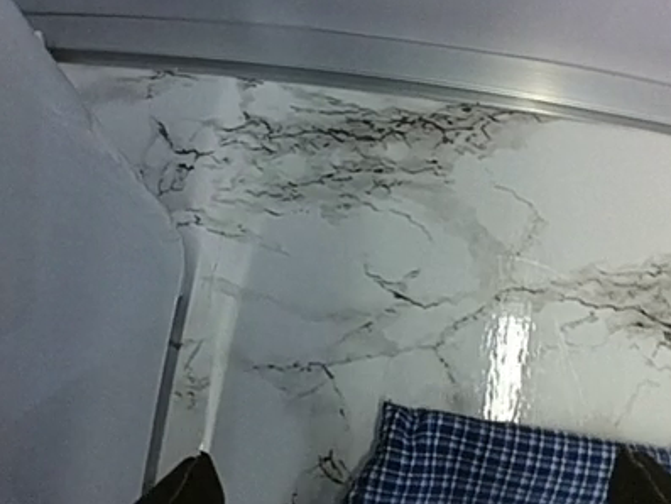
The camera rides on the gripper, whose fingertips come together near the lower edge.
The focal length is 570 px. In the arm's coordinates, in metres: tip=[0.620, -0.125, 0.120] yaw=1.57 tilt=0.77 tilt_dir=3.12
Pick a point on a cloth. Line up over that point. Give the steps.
Cloth: at (460, 499)
Going straight down, the gripper lands at: (410, 443)
Gap right in the image: about 0.017 m
Gap up in the image: about -0.020 m
Image right, in the arm's axes = (cos(yaw), sin(yaw)) = (cos(1.57), sin(1.57)) = (0.001, 1.000)
Image up, in the arm's axes = (-sin(yaw), cos(yaw)) = (-1.000, 0.001)
Move = gap right * image right + gap up * image up = 0.017 * (0.001, 1.000) + (-0.020) * (-1.000, 0.001) = (0.020, 0.017) m
Target = tip + move = (0.620, -0.125) + (0.020, 0.017) = (0.640, -0.108) m
Distance to move = sqrt(0.020^2 + 0.017^2) = 0.026 m
Lined up before the move (within 0.02 m)? 0.026 >= 0.02, so no
